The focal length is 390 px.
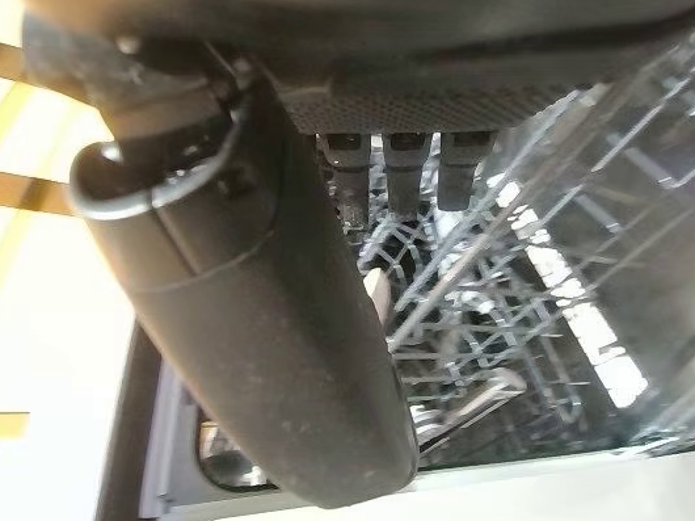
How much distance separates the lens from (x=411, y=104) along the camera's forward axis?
6.4cm

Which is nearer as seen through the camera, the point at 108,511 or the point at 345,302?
the point at 345,302

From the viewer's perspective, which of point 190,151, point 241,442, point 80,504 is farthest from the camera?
point 80,504

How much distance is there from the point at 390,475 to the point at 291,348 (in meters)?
0.05

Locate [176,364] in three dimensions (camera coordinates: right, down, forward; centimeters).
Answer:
(-2.8, 1.7, 6.6)

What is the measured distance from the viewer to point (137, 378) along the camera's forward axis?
0.803ft

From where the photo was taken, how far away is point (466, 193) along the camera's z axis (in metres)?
0.14

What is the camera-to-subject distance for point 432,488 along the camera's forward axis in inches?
11.15

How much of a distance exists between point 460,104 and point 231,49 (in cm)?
3.5

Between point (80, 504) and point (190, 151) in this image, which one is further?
point (80, 504)

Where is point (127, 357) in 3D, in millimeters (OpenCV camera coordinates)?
(-136, 61, 249)

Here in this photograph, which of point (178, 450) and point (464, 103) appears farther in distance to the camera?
point (178, 450)

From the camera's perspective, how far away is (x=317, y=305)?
0.06 meters

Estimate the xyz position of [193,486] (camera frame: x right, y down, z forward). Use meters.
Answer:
(-0.089, 0.130, 0.226)

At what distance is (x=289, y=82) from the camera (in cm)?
5.6

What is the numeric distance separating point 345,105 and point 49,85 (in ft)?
0.13

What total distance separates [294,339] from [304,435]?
2.5cm

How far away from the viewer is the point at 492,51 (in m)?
0.05

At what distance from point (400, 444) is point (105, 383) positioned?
20.9 centimetres

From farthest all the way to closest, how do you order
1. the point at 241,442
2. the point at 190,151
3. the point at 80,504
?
the point at 80,504, the point at 241,442, the point at 190,151

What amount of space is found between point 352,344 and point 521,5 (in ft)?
0.17

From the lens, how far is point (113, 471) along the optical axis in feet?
0.67

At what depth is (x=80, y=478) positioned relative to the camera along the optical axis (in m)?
0.19
